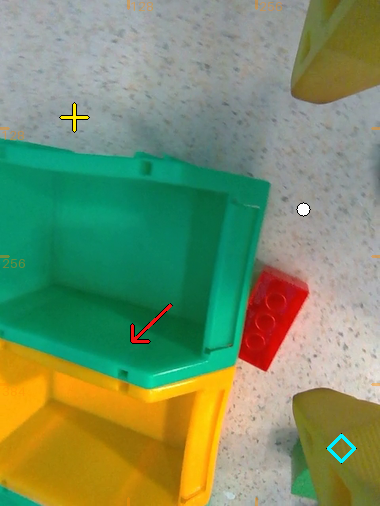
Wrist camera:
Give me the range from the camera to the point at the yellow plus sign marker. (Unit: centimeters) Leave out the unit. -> 24.1
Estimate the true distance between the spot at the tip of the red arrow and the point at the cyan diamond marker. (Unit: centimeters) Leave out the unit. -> 15.0
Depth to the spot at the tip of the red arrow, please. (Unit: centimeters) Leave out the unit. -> 19.9
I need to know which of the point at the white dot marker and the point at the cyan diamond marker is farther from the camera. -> point at the white dot marker
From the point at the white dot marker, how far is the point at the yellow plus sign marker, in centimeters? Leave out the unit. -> 18.7
